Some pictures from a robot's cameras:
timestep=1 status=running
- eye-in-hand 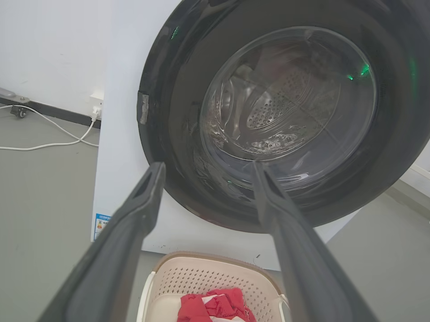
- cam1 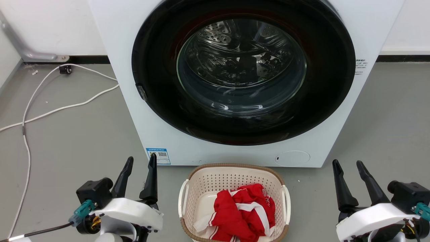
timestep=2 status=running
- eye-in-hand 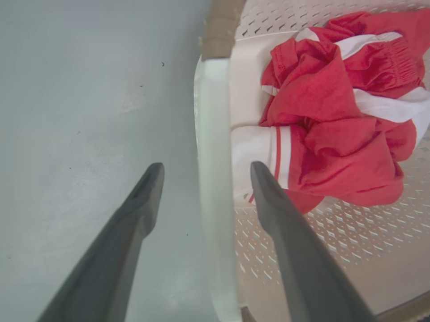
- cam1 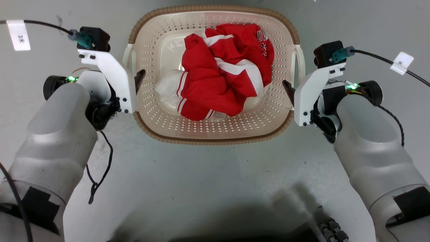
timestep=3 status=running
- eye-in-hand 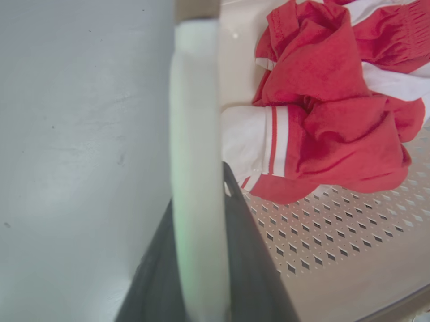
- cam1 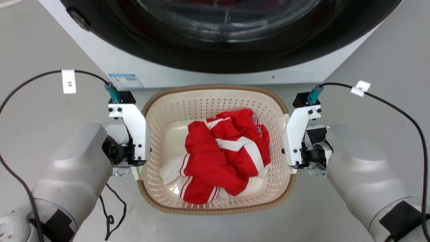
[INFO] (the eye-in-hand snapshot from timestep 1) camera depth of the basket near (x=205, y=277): 0.549 m
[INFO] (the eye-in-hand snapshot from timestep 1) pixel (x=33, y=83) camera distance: 0.919 m
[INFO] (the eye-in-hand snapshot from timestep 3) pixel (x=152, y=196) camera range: 0.351 m
